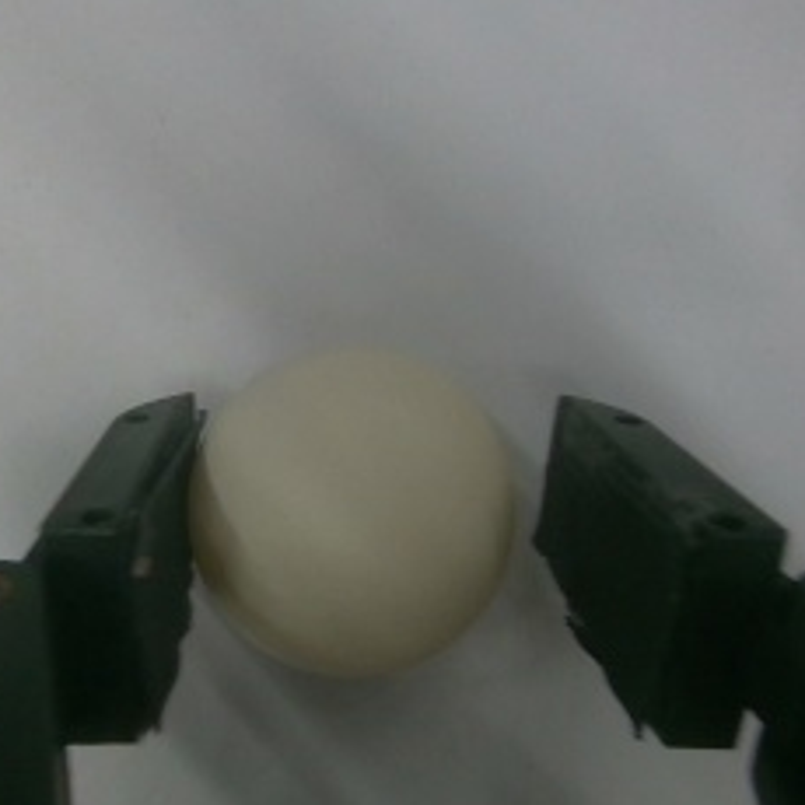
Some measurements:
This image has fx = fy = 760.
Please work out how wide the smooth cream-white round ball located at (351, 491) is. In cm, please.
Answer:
3.3cm
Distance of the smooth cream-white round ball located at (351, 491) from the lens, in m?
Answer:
0.081m
